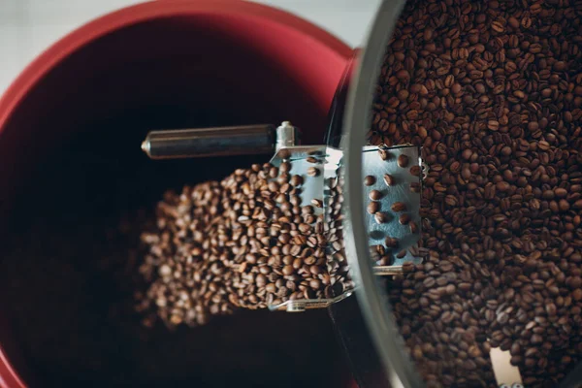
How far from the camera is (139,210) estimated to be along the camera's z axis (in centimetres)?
95

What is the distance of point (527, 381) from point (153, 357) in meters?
0.58

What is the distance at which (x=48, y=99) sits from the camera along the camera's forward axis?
28.2 inches

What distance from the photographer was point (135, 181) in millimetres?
946

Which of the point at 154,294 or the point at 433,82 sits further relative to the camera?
the point at 154,294

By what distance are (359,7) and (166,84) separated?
35 centimetres

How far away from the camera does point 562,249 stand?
1.94 feet

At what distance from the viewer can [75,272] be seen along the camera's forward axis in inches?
36.1

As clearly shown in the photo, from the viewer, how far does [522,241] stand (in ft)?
1.96

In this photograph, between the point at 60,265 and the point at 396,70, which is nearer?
the point at 396,70

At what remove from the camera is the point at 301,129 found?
0.82 metres

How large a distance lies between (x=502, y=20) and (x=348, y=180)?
0.33 m

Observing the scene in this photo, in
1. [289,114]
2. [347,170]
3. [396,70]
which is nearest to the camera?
[347,170]

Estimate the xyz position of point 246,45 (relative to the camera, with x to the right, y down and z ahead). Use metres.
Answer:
(-0.06, -0.19, 0.73)

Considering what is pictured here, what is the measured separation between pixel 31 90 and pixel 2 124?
0.17ft

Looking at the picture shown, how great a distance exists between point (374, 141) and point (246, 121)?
1.11 ft

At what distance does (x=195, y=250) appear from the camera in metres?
0.87

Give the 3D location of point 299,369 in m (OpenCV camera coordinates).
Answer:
(0.01, 0.27, 0.89)

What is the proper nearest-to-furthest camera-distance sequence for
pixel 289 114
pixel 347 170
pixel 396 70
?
pixel 347 170, pixel 396 70, pixel 289 114

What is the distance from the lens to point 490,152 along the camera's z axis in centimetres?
61

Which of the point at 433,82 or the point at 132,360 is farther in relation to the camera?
the point at 132,360

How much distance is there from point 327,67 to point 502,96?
0.20m

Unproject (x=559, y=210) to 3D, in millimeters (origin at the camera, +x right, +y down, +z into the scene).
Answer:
(276, 17, 599)
